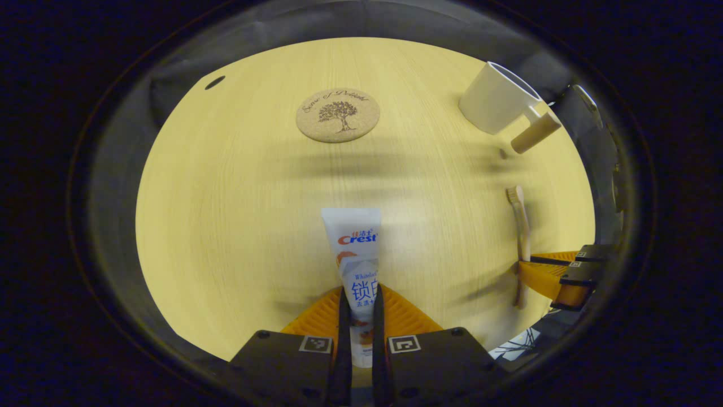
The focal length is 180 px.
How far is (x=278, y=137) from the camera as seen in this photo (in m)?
0.170

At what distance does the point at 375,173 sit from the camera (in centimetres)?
16.6

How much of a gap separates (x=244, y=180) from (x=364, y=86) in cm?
19.5

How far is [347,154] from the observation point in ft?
0.554

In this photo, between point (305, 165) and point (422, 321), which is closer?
point (422, 321)

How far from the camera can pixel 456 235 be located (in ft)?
0.525

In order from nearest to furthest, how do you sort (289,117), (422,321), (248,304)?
(422,321), (248,304), (289,117)

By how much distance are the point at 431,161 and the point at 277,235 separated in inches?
6.80

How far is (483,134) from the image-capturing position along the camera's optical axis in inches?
7.32

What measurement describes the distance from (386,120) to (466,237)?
6.52 inches

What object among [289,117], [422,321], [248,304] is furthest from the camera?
[289,117]

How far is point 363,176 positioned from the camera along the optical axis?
0.165 m

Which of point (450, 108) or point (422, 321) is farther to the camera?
point (450, 108)

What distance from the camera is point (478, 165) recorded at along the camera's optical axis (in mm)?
176

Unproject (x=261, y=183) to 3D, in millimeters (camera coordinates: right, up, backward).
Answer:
(-100, 28, -160)

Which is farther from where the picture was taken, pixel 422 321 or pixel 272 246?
pixel 272 246

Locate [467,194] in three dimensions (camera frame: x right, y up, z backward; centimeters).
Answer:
(11.2, 1.7, -16.7)

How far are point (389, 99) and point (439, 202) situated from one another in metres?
0.152

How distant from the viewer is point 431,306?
0.482ft

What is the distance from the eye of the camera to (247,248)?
0.148m

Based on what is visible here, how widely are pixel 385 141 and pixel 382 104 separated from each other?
0.208 ft

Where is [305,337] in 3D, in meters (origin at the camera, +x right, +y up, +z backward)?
(-0.027, -0.072, -0.065)

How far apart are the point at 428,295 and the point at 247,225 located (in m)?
0.193
